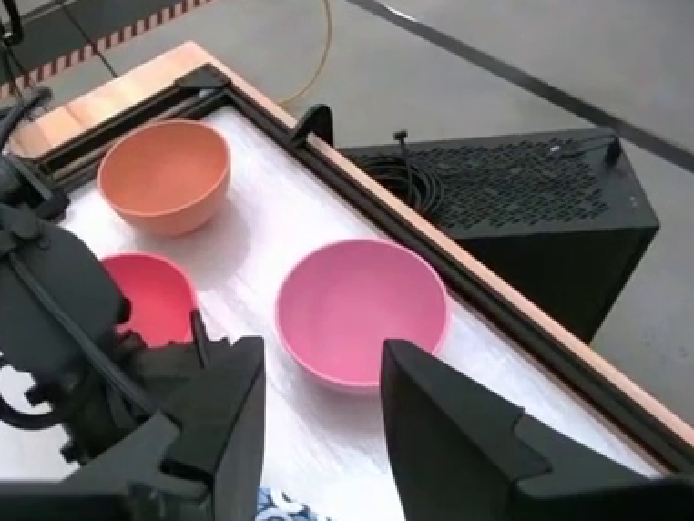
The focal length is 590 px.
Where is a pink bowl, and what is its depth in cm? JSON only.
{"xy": [363, 294], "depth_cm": 58.5}
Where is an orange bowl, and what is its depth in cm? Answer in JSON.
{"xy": [161, 181], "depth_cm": 76.4}
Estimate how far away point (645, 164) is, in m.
1.84
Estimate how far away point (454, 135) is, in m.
2.01
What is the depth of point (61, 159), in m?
0.80
